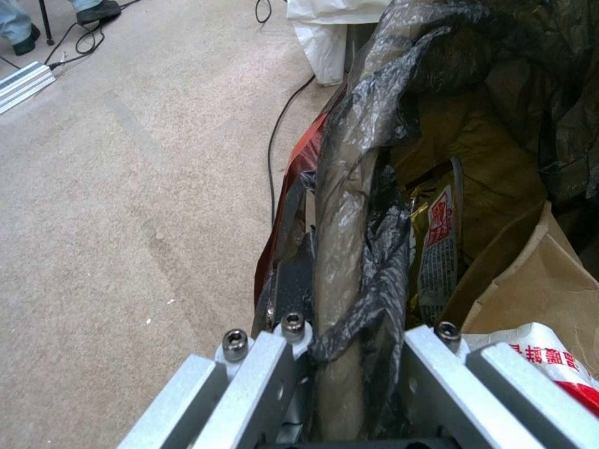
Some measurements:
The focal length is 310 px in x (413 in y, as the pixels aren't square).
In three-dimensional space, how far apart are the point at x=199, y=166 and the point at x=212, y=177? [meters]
0.050 m
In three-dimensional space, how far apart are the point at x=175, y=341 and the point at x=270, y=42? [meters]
0.831 m
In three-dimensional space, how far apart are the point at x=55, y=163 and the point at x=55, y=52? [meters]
0.723 m
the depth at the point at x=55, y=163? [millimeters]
743 mm
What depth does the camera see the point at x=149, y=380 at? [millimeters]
416 mm
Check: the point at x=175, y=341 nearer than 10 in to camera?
No
